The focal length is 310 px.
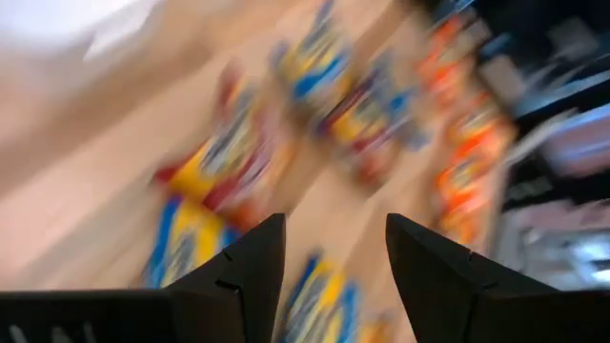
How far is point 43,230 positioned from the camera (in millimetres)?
215

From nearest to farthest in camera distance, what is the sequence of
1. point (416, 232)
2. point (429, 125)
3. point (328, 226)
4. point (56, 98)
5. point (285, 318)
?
point (416, 232) → point (56, 98) → point (285, 318) → point (328, 226) → point (429, 125)

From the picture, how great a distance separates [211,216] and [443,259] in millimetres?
230

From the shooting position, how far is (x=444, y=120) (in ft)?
1.862

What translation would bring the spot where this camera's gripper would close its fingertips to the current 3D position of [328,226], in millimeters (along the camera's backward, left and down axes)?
(-245, -13, 40)

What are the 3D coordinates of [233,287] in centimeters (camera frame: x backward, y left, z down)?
(-5.9, 1.4, 2.2)

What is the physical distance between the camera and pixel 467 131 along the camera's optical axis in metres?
0.576

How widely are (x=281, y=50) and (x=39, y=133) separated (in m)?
0.268

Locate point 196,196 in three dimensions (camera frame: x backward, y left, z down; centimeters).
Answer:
(-24.4, 8.8, 1.7)

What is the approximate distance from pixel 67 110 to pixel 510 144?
0.813 meters

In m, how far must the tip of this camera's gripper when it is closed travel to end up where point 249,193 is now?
0.167

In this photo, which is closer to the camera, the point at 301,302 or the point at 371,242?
the point at 301,302

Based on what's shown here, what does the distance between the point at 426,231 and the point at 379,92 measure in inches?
14.75

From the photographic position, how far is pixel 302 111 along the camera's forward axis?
14.89 inches

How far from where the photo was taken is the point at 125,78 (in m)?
0.276

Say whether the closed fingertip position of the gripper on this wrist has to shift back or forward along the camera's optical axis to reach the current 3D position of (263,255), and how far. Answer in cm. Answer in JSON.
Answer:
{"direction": "back", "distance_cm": 3.5}

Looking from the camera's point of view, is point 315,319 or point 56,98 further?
point 315,319

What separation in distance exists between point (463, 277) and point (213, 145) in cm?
20.6

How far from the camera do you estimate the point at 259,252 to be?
0.246ft

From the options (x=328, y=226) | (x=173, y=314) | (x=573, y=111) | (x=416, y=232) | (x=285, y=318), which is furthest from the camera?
(x=573, y=111)

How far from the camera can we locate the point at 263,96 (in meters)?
0.356

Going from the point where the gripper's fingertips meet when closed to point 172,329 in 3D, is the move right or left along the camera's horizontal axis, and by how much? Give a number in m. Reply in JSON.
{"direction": "left", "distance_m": 0.026}

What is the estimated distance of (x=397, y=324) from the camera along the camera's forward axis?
0.370 m

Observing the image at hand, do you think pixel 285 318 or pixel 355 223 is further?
pixel 355 223

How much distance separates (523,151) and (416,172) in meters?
0.403

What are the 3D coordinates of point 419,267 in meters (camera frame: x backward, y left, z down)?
(-0.081, -0.030, 0.024)

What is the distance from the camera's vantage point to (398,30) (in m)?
0.563
